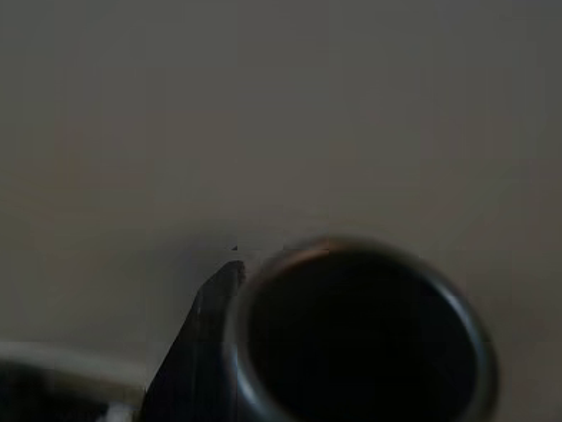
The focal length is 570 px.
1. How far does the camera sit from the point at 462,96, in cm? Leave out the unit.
33.0
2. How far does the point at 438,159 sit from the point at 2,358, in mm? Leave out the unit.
594
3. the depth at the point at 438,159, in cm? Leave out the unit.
36.5
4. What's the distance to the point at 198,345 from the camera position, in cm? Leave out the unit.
8.0
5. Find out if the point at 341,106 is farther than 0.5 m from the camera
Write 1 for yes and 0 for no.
0
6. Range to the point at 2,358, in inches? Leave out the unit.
27.1
